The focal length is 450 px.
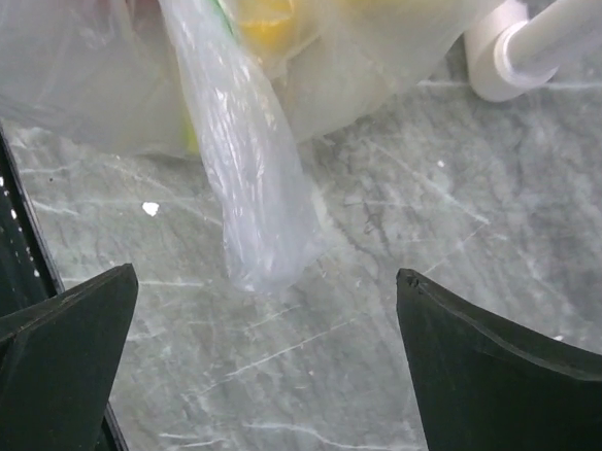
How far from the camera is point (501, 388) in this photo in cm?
8.1

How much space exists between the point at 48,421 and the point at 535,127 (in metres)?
0.287

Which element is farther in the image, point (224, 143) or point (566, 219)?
point (566, 219)

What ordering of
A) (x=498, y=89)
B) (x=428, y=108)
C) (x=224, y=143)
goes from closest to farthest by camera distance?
(x=224, y=143)
(x=498, y=89)
(x=428, y=108)

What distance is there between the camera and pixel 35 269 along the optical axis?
27.8cm

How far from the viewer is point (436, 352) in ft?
0.371

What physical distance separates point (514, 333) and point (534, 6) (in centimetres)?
25.5

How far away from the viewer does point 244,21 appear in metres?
0.178

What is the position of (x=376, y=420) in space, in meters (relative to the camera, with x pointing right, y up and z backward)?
(0.047, -0.123, -0.284)

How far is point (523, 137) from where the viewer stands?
27.7 centimetres

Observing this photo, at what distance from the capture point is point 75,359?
0.349 feet

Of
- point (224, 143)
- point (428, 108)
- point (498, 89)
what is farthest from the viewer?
point (428, 108)

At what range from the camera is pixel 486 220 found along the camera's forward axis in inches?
10.98

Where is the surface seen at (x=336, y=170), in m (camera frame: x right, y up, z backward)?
(0.021, 0.034, -0.277)

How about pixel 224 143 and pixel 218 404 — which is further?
pixel 218 404

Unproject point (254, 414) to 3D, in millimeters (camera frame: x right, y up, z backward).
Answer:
(-30, -120, -283)

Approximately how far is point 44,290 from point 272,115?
20.3 centimetres

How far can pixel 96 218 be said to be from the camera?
278 millimetres

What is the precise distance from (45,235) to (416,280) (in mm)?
245

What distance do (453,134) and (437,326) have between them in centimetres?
19.2

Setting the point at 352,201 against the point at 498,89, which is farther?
the point at 352,201

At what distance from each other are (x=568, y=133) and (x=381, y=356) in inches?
6.99

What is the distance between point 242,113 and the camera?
17.0 cm
